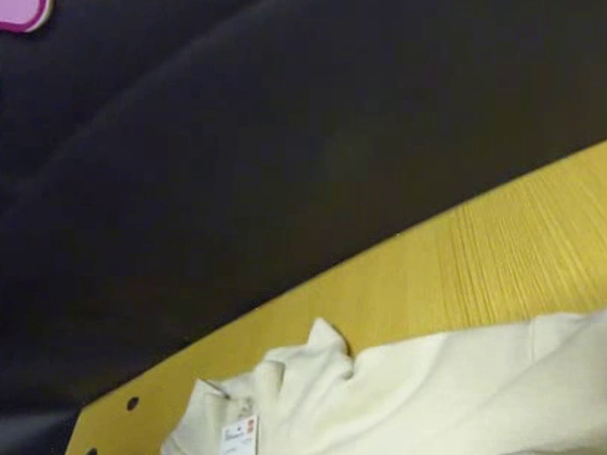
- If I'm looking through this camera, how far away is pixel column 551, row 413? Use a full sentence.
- The depth at pixel column 551, row 413 is 16.6 cm.
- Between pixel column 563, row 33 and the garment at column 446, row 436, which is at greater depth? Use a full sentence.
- From the camera's viewpoint, the farther of pixel column 563, row 33 and the garment at column 446, row 436 is pixel column 563, row 33.
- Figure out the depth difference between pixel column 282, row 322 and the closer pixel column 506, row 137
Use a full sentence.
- How much farther pixel column 282, row 322 is than pixel column 506, row 137 from the camera: 9.9 cm.
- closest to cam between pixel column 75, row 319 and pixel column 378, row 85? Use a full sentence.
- Of pixel column 75, row 319 and pixel column 378, row 85, the lower depth value goes to pixel column 378, row 85.
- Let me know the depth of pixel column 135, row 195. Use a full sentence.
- Looking through the camera, pixel column 135, row 195 is about 34.9 cm away.
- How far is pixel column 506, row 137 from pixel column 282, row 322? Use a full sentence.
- The distance from pixel column 506, row 137 to pixel column 282, row 322 is 25.4 cm.
